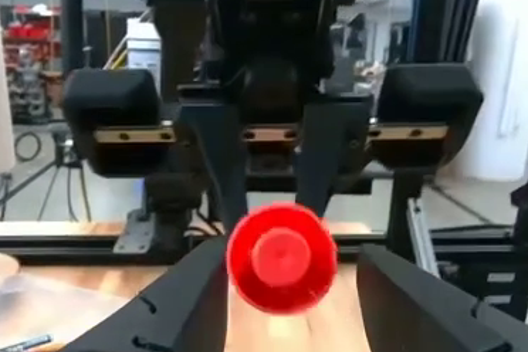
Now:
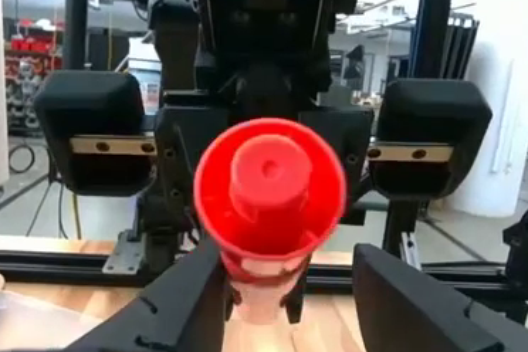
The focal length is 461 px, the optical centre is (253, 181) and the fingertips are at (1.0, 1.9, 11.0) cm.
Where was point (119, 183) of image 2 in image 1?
[139, 167]
